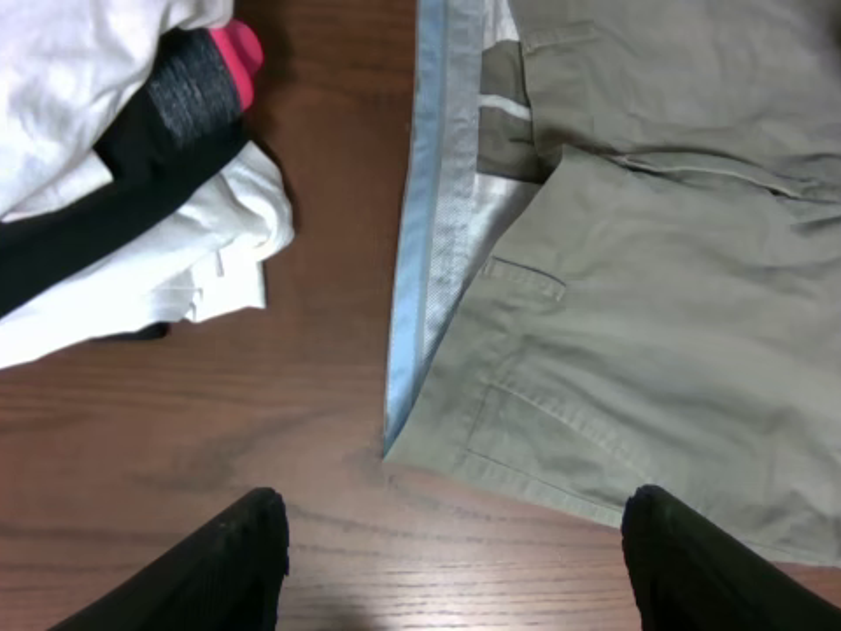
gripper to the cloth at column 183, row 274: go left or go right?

left

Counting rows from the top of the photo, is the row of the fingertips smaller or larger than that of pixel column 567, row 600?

smaller

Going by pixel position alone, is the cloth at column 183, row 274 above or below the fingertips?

above

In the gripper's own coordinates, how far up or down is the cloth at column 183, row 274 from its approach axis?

37 millimeters down

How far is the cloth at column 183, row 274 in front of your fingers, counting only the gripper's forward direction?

~200 millimeters

